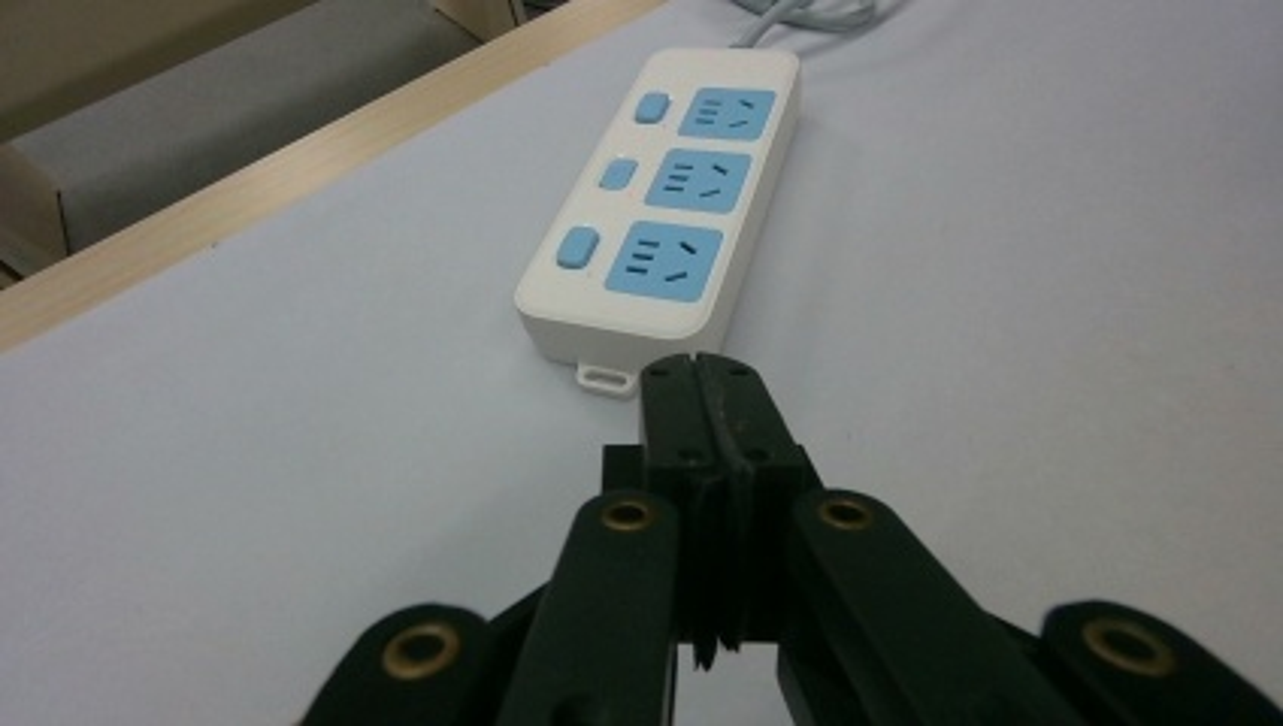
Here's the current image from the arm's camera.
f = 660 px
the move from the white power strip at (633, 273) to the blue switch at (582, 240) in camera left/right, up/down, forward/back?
left 1.9 centimetres; up 1.4 centimetres; forward 1.1 centimetres
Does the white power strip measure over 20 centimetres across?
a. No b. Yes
a
